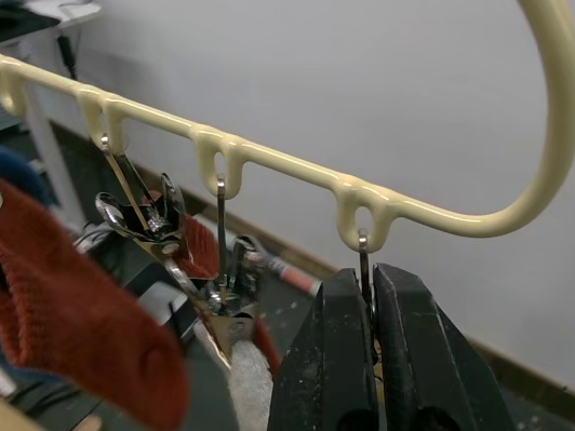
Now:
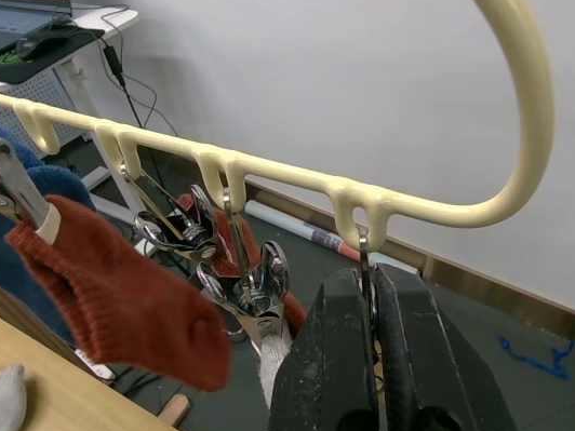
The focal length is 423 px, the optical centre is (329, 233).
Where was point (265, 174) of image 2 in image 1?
moved
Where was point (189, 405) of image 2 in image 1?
[102, 429]
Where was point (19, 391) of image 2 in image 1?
out of view
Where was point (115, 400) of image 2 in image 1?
[15, 424]
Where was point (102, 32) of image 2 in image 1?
[58, 21]
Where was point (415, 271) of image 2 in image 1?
hidden
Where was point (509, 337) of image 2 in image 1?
hidden
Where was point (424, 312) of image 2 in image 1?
on the gripper
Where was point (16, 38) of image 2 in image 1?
out of view
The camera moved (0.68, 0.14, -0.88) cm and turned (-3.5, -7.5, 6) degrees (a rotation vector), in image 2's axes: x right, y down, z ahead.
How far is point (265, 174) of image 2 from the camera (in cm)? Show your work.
Match in image 1: it moved, so can't triangulate
Depth: about 12.3 cm
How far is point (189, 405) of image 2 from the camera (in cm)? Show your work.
Match in image 1: (102, 429)
Lens distortion: small
Corrected for the turn = (102, 429) rotated by (3.5, 7.5, -6) degrees = (192, 407)
Disparity in x = 192 - 189 = 3 px, too small to triangulate
Depth: about 95.2 cm
